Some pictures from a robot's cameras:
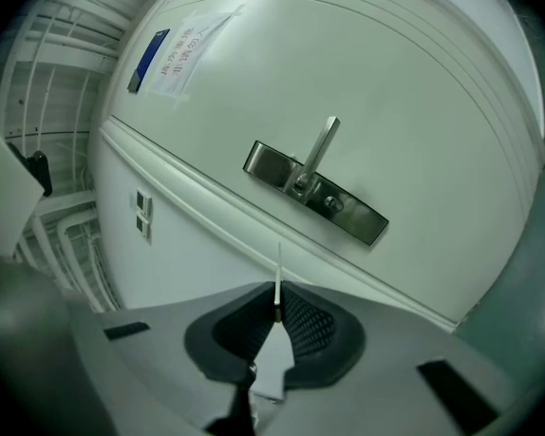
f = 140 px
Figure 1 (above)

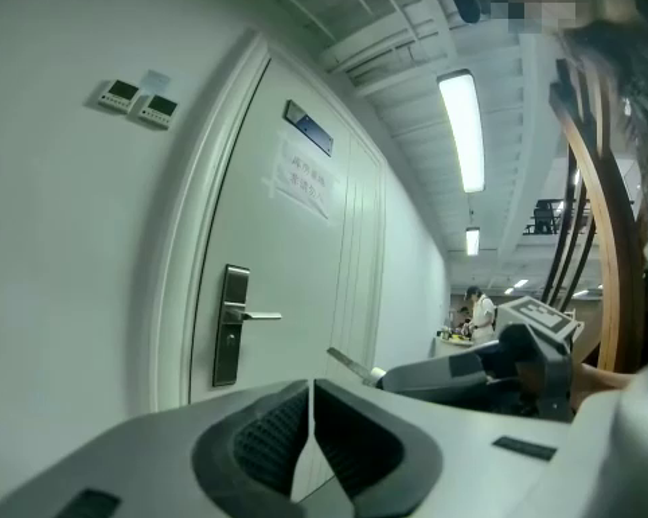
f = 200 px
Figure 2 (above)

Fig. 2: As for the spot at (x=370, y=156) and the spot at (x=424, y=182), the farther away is the spot at (x=424, y=182).
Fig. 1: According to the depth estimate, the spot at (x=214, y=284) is 44.1 centimeters from the camera.
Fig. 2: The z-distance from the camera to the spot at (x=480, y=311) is 240.8 centimeters.
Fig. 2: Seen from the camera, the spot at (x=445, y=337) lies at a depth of 244.8 centimeters.
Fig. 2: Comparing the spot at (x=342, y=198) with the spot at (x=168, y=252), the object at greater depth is the spot at (x=342, y=198).
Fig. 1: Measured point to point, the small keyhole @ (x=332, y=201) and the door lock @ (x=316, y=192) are 3.7 centimeters apart.
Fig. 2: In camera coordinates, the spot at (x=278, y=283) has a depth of 62.6 centimeters.
